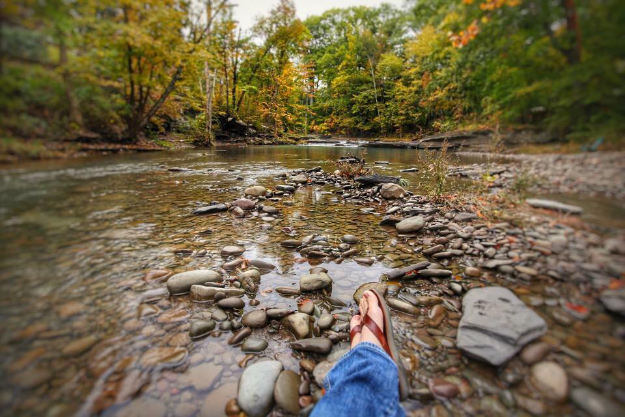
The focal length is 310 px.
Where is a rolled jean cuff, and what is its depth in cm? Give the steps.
Location: (361, 347)
Edge pixels: (323, 378), (382, 348)
Apparent size = √((382 − 323)² + (378 − 348)²) = 66 px
Physical size ≈ 15.3 cm
Distance from the camera = focal length × physical size ÷ apparent size = 310 × 15.3 ÷ 66 = 71.9 cm
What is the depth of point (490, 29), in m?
0.76
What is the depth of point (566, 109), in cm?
66.0
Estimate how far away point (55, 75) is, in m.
0.62
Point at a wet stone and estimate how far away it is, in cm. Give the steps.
Location: (191, 280)
Edge pixels: (167, 286), (218, 273)
Apparent size = √((218 − 167)² + (286 − 273)²) = 53 px
Physical size ≈ 16.8 cm
Distance from the camera = focal length × physical size ÷ apparent size = 310 × 16.8 ÷ 53 = 98.3 cm
